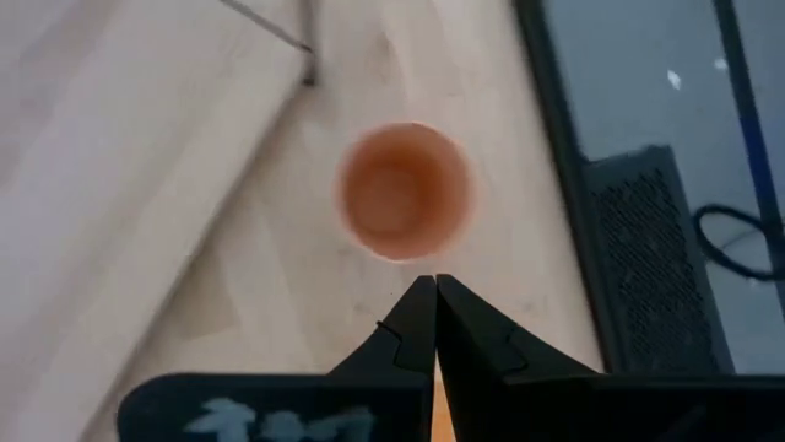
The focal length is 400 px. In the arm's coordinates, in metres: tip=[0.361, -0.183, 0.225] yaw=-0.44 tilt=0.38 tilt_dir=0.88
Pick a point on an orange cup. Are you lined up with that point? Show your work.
Orange cup: pixel (405, 182)
Where the gripper would land: (380, 246)
Gap right in the image ≈ 0.020 m
Gap up in the image ≈ 0.054 m
Image right, in the arm's axes = (cos(yaw), sin(yaw)) = (cos(-0.44), sin(-0.44)) = (0.905, -0.426)
Image up, in the arm's axes = (-sin(yaw), cos(yaw)) = (0.426, 0.905)
Move = gap right × image right + gap up × image up = 0.020 × (0.905, -0.426) + 0.054 × (0.426, 0.905) = (0.041, 0.040) m
New position = tip + move = (0.361, -0.183) + (0.041, 0.040) = (0.402, -0.143) m
Length of the move = √(0.041² + 0.040²) = 0.057 m
Lined up (within 0.02 m)? 0.057 ≥ 0.02, so no
